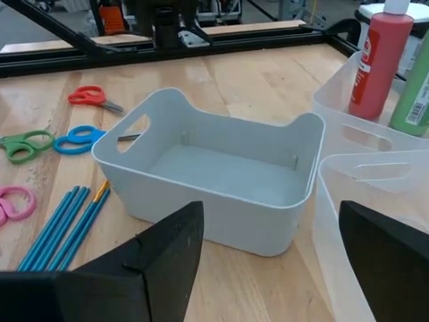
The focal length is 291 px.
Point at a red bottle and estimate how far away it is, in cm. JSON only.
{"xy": [384, 58], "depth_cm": 36.8}
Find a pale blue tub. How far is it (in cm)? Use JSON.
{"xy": [223, 170], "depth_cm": 34.9}
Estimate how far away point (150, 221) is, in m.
0.287
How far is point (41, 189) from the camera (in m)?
0.324
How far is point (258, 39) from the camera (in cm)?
64.4
